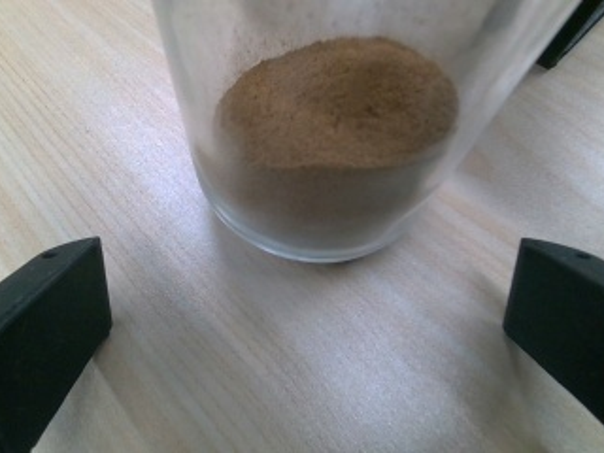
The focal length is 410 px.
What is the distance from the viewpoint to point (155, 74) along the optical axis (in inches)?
6.74

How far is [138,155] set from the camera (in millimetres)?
152

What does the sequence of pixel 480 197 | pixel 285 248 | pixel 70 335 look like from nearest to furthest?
pixel 70 335 < pixel 285 248 < pixel 480 197

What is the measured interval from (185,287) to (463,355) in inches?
3.47

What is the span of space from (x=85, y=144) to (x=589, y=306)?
16.1cm

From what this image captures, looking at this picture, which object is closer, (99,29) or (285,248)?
(285,248)

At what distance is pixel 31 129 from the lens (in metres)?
0.153

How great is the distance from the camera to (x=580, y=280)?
0.080 meters

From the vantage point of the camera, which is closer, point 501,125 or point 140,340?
point 140,340

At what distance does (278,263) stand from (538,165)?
4.21 inches

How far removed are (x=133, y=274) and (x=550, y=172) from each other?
15.6cm

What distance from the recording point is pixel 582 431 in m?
0.118

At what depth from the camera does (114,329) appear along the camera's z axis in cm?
12.1

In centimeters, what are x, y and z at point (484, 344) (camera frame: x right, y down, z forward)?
(5.5, 3.6, 13.0)

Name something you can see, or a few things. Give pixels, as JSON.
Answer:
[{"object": "jar", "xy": [331, 121]}]

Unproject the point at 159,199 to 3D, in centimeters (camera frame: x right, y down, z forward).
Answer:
(-5.1, -1.0, 14.4)

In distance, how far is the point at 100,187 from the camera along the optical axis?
0.471 ft

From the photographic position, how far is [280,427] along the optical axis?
11.4cm
